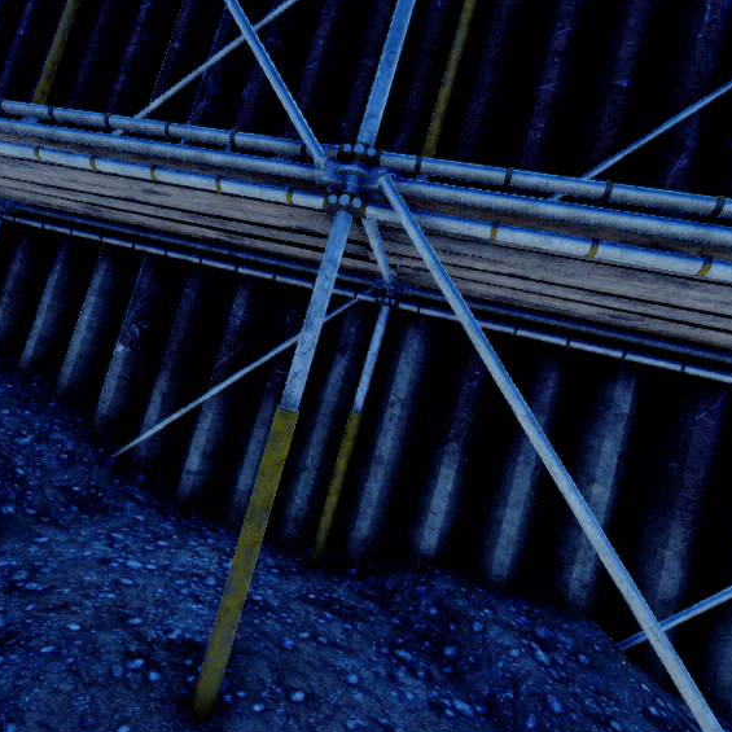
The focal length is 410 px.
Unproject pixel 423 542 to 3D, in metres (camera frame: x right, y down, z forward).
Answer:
(0.41, 1.28, 3.05)

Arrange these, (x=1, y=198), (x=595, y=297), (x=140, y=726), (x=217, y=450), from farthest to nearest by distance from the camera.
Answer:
(x=1, y=198), (x=217, y=450), (x=595, y=297), (x=140, y=726)

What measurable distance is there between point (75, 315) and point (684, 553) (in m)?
5.32

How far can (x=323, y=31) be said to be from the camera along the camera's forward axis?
369 cm

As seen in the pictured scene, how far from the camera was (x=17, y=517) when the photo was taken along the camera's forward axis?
2.47 meters

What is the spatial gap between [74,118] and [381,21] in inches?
113

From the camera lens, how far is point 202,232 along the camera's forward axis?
3120 mm

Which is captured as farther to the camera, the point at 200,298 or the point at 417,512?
the point at 200,298

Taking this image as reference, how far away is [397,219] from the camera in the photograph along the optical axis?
167 cm

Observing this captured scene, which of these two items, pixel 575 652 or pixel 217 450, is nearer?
pixel 575 652

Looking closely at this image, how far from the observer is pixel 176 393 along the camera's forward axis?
3583 mm

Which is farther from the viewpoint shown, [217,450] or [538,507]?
[217,450]

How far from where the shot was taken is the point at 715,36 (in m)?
3.15

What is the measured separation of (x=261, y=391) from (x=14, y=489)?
1.75 meters

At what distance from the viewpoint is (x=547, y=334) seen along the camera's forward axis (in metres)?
2.95

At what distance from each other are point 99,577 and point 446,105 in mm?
3954

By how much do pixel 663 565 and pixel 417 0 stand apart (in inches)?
193

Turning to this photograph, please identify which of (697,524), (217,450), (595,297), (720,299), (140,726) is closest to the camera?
(140,726)

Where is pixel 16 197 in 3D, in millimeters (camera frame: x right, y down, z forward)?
(-3220, -1551, 3647)

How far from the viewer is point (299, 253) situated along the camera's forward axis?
2977mm

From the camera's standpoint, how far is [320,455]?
3.25 m

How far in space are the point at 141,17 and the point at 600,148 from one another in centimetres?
454

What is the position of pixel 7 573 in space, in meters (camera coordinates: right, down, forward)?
(-1.83, 1.05, 2.04)
